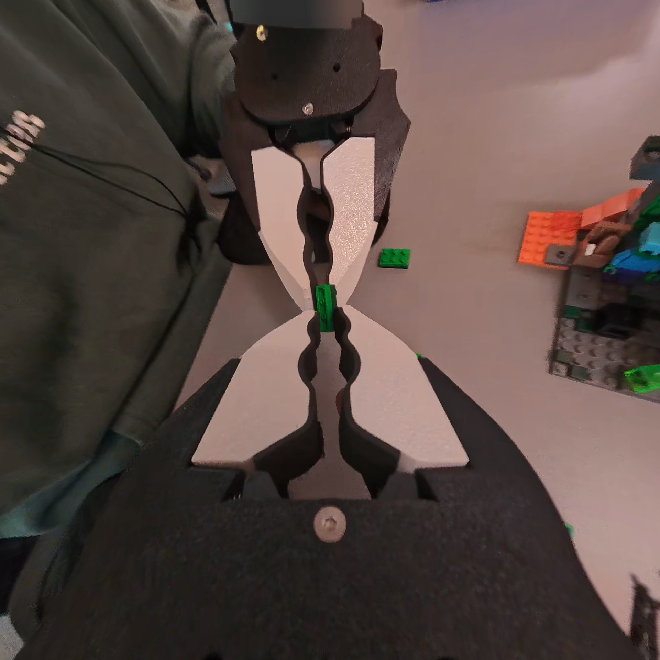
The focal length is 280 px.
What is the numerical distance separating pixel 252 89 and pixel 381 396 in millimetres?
159

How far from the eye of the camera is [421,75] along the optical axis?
0.336m

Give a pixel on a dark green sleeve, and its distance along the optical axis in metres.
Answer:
(172,371), 0.254 metres

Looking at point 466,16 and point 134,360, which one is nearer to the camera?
point 134,360

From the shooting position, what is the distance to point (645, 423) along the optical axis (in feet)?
0.507

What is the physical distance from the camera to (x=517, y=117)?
268 mm

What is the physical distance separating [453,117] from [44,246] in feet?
1.267

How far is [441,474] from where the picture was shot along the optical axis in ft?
0.202

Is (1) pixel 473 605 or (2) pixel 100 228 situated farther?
(2) pixel 100 228

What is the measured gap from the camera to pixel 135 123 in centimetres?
24.8

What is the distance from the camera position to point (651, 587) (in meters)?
0.131

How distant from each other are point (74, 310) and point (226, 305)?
114 mm

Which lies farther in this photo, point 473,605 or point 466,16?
point 466,16

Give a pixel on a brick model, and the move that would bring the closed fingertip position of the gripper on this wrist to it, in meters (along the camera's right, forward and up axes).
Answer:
(607,303), offset (0.166, 0.022, 0.007)

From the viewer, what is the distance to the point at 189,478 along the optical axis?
6.0 cm

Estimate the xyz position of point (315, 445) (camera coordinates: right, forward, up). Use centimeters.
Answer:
(-0.4, 7.8, -3.3)

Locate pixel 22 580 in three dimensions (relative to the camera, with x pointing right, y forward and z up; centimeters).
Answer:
(-30.5, 27.5, -24.9)

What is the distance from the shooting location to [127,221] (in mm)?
240

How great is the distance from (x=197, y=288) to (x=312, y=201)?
0.502ft
